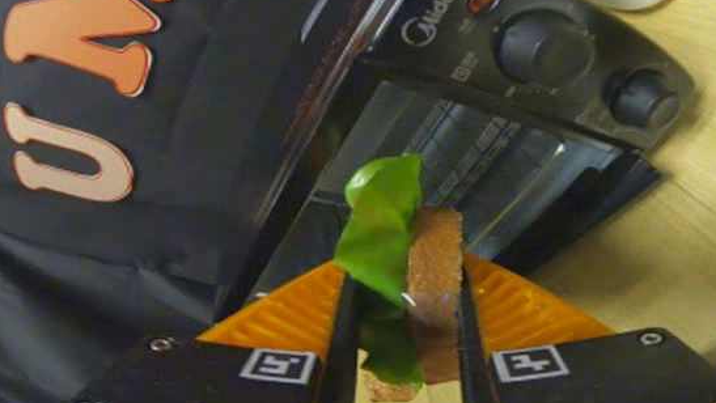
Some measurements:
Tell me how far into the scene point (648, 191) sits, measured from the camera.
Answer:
About 8.2 in
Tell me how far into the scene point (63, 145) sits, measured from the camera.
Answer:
About 30.1 in
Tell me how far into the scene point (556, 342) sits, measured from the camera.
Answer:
About 3.4 in
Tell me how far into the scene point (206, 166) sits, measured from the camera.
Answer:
About 33.2 in
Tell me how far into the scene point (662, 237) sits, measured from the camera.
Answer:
About 7.6 in
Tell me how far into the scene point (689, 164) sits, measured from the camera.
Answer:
About 7.2 in
